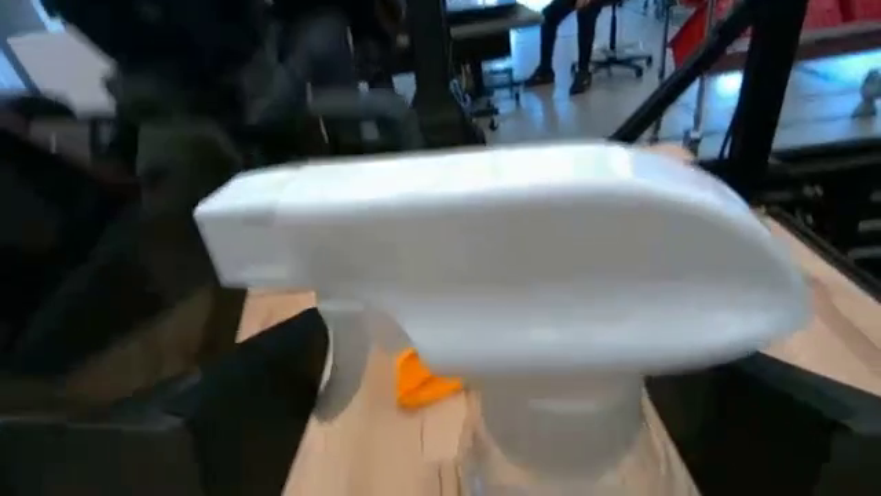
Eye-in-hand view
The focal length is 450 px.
jaws-to-orange microfiber cloth at 423,387 translation (cm; count right and down and forward as positive):
[-2.8, 17.8, 21.6]
